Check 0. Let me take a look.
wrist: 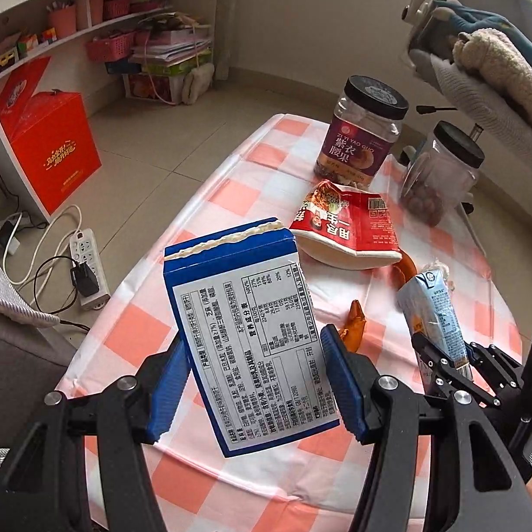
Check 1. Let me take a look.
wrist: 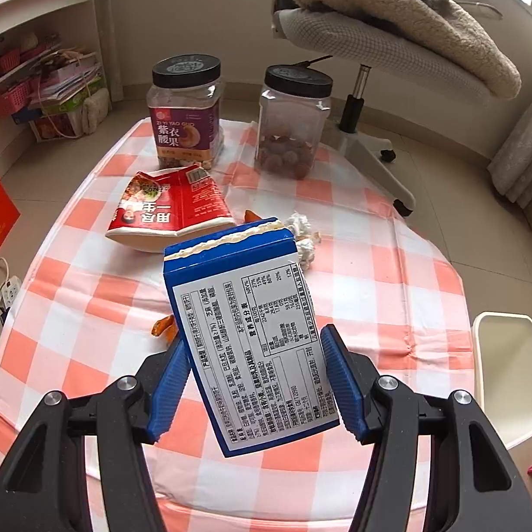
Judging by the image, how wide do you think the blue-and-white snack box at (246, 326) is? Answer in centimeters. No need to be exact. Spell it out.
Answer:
five centimetres
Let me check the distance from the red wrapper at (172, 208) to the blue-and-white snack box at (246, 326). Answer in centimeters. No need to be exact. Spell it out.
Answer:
twenty-four centimetres
